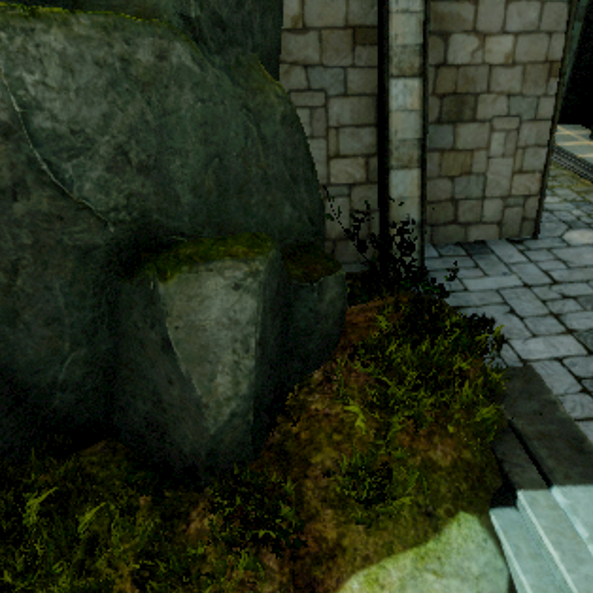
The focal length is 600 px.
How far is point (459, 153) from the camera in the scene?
9.78m

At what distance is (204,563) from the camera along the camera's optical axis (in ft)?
17.3

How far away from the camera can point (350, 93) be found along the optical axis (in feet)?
27.9

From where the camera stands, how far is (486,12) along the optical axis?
8.85 m

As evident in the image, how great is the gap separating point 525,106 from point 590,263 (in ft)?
8.98

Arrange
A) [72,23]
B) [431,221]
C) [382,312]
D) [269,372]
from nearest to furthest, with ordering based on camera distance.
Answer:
[72,23] → [269,372] → [382,312] → [431,221]

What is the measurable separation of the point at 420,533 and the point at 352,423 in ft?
4.20

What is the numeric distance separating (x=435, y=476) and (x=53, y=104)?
450 centimetres

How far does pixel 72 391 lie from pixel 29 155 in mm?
2336

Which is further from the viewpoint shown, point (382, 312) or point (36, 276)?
point (382, 312)

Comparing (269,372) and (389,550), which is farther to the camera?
(269,372)

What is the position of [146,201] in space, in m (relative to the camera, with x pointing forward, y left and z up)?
(5.35, 1.23, 0.78)

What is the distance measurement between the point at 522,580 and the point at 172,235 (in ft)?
14.0

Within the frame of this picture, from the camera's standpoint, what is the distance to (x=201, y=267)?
511cm

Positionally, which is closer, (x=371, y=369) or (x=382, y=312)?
(x=371, y=369)

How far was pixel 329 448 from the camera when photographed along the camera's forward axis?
593cm

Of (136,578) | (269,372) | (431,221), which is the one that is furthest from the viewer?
(431,221)

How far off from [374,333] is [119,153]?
346 cm

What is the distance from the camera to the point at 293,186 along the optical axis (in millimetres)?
6658

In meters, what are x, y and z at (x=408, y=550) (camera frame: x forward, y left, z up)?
(5.20, -1.03, -2.29)

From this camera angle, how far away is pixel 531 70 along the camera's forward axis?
30.4 feet

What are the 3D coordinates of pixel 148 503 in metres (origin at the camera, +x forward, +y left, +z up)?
(5.80, 1.36, -1.98)

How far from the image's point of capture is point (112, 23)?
16.5 ft
